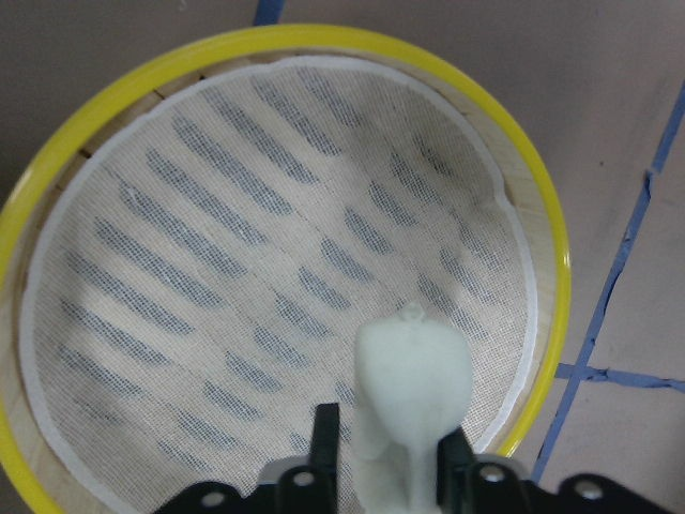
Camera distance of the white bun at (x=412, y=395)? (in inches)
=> 6.0 in
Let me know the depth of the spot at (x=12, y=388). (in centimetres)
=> 17.1 cm
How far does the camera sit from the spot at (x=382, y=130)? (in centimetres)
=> 20.7 cm
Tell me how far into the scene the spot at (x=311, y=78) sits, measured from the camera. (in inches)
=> 7.4 in
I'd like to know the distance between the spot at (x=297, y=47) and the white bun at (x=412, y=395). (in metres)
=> 0.120 m
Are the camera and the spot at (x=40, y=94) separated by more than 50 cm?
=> nope
